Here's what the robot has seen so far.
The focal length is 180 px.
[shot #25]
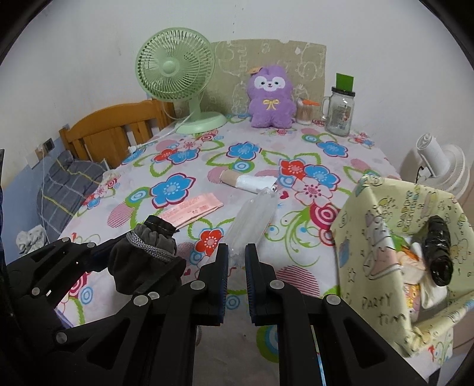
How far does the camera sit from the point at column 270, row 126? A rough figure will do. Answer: around 502 mm
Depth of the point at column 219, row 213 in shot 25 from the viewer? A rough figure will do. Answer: around 264 mm
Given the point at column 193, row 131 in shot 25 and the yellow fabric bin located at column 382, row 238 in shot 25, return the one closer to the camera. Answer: the yellow fabric bin located at column 382, row 238 in shot 25
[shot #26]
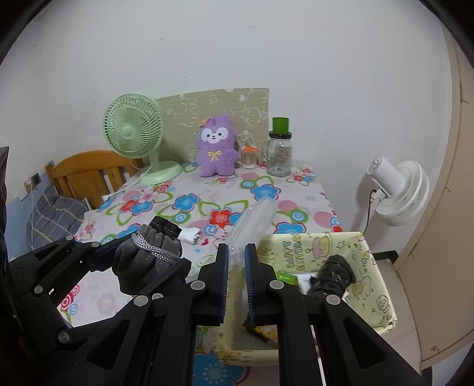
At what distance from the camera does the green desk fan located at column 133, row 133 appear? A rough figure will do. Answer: around 454 mm
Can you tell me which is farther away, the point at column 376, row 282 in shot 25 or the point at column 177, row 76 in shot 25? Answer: the point at column 177, row 76 in shot 25
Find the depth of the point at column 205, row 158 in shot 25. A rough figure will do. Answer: around 384 mm
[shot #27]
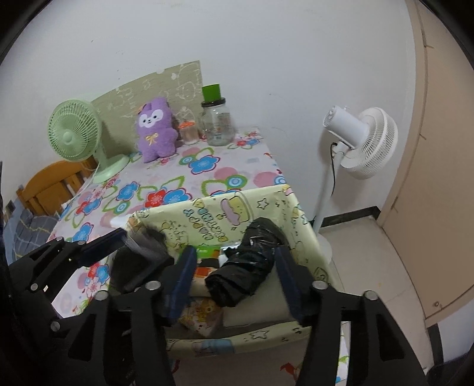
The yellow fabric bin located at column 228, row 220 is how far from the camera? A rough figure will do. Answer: around 220 mm
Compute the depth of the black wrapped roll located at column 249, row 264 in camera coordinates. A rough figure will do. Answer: around 169 mm
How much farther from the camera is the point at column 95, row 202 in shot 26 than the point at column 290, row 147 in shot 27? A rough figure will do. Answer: 174 mm
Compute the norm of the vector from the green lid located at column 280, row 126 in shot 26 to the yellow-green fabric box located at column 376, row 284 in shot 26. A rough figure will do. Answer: around 477 mm
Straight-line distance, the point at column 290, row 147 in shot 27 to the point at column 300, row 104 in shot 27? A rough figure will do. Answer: around 185 mm
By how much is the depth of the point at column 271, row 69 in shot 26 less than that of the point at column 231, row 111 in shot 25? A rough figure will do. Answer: 113 mm
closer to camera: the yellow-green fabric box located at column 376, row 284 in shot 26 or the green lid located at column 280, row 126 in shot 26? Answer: the yellow-green fabric box
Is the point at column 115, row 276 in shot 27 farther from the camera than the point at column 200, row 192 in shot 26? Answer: no
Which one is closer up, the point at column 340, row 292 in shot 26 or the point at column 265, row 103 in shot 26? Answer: the point at column 340, row 292 in shot 26
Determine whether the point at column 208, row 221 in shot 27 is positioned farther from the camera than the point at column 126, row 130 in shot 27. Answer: no
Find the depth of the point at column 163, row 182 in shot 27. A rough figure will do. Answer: around 435 mm
